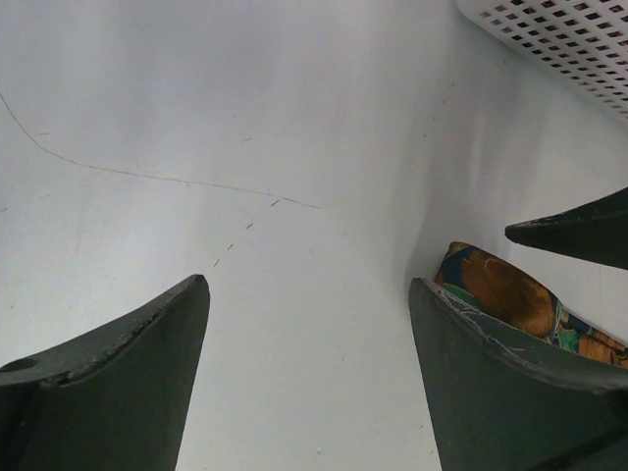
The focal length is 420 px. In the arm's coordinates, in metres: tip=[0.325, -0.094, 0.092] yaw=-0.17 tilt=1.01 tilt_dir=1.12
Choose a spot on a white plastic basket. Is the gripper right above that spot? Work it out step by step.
White plastic basket: at (613, 44)
Where the gripper would land: (242, 278)
Offset right in the image ≈ 0.209 m
Offset up in the image ≈ 0.140 m
Image right, in the arm's axes = (cos(yaw), sin(yaw)) = (cos(-0.17), sin(-0.17)) = (0.986, -0.169)
Image up, in the arm's axes = (-sin(yaw), cos(yaw)) = (0.169, 0.986)
Move = offset right · image right + offset up · image up = 0.209 · (0.986, -0.169) + 0.140 · (0.169, 0.986) = (0.230, 0.103) m
Target = tip + move = (0.325, -0.094) + (0.230, 0.103) = (0.555, 0.009) m
Distance to move = √(0.230² + 0.103²) = 0.252 m
Lined up (within 0.02 m)? 0.252 ≥ 0.02, so no
